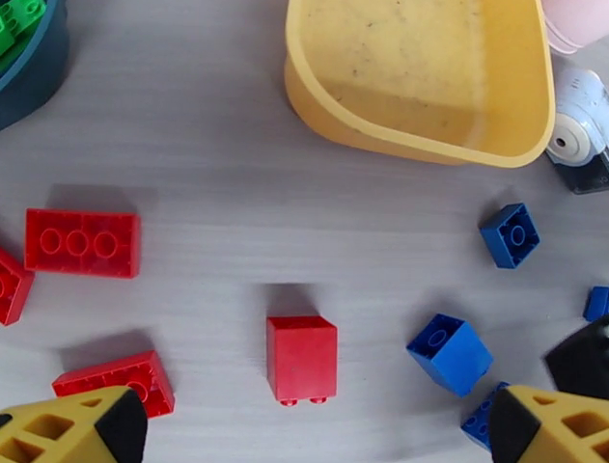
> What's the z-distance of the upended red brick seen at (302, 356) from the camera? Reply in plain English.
From where the picture was taken, the upended red brick seen at (302, 356) is about 19.4 cm away.
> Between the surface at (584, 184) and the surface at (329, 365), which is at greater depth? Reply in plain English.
Of the surface at (584, 184) and the surface at (329, 365), the one sitting further away is the surface at (584, 184).
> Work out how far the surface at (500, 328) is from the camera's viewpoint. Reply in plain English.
Judging by eye, the surface at (500, 328) is 26.2 cm from the camera.
